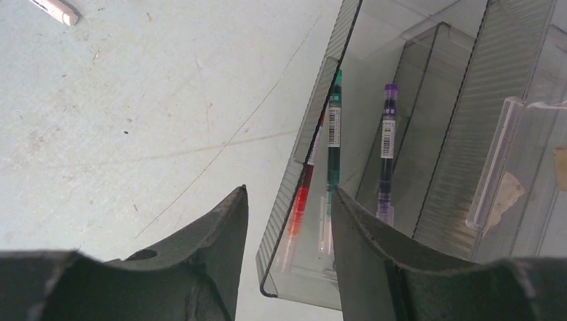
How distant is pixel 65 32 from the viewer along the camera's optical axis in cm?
25.8

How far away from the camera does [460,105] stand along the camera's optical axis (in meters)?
0.204

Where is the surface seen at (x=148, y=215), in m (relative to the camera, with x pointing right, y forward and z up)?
(-0.119, 0.280, -0.048)

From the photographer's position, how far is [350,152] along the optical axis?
31.1 cm

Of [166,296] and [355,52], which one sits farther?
[355,52]

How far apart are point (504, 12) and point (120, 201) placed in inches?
12.58

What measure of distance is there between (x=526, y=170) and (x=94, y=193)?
335mm

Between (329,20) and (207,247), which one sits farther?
(329,20)

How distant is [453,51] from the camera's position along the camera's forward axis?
0.229 meters

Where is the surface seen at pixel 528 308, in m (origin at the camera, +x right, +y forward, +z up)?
(0.025, 0.031, -0.015)

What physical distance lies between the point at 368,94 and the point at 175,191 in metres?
0.205

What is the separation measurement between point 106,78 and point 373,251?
271 mm

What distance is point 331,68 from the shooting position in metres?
0.199

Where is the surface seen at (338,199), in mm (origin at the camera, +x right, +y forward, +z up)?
(22, 125, -16)

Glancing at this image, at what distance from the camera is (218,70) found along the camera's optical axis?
0.926ft

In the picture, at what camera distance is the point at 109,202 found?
0.897ft

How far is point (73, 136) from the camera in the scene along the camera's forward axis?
0.868 feet

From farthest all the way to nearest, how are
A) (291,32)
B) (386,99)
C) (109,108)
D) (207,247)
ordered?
(291,32) > (109,108) > (386,99) > (207,247)

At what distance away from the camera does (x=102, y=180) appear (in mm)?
271

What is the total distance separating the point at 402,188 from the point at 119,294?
230 millimetres

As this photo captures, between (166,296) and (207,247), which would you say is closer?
(166,296)

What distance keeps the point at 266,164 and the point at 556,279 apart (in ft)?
0.881

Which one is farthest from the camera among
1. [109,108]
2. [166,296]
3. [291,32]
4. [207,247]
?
[291,32]
